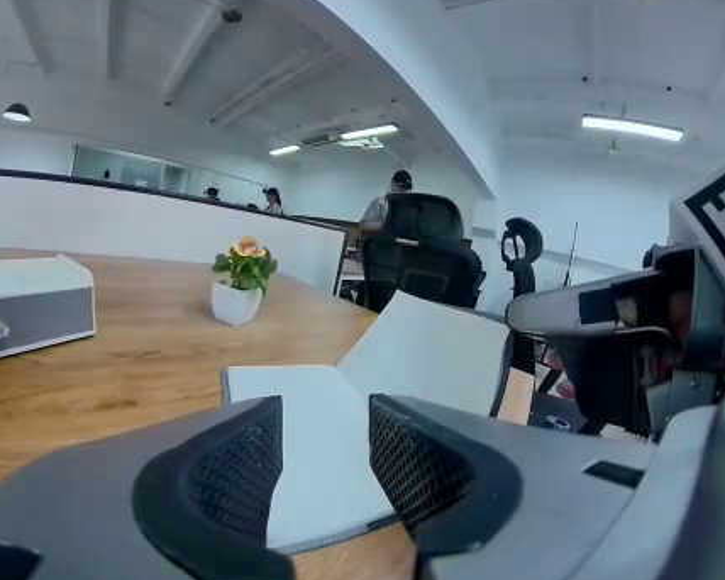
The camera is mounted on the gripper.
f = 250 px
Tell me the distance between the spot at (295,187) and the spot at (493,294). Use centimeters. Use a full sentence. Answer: In the real scene, the spot at (295,187) and the spot at (493,294) are separated by 453 cm, point to point.
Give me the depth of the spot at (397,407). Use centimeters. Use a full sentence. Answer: Measured from the camera, the spot at (397,407) is 10 cm away.
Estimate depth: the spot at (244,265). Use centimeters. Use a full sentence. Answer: Seen from the camera, the spot at (244,265) lies at a depth of 38 cm.
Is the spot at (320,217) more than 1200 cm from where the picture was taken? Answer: No.
